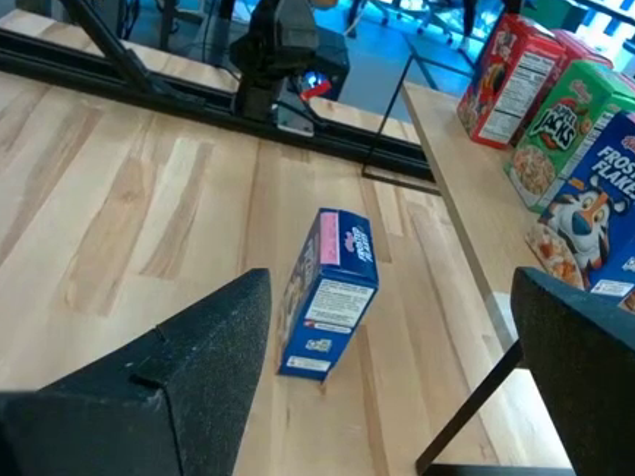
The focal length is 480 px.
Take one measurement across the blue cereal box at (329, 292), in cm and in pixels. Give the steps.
True size ≈ 13.6 cm
Opposite edges: (296, 375), (361, 216)
Size in pixels = √((361 - 296)² + (375 - 216)²) = 172 px
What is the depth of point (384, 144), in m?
0.73
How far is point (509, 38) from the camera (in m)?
0.47
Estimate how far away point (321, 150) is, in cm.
67.6
